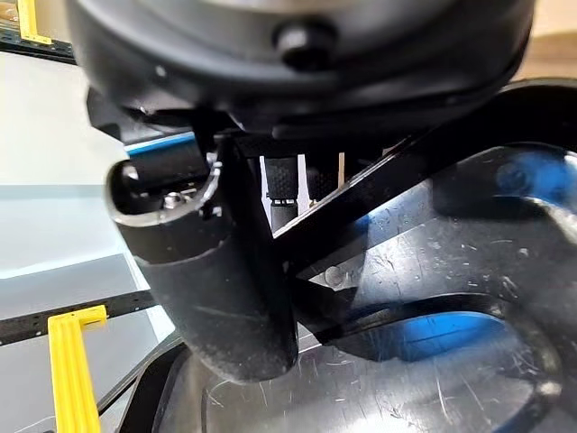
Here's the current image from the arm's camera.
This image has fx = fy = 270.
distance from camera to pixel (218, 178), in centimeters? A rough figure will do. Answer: Roughly 6 cm
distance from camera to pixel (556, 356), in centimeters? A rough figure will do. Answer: Roughly 9 cm
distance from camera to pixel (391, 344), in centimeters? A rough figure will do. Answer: Roughly 9 cm
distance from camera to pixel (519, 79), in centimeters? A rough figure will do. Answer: Roughly 9 cm
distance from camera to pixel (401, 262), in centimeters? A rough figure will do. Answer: Roughly 9 cm
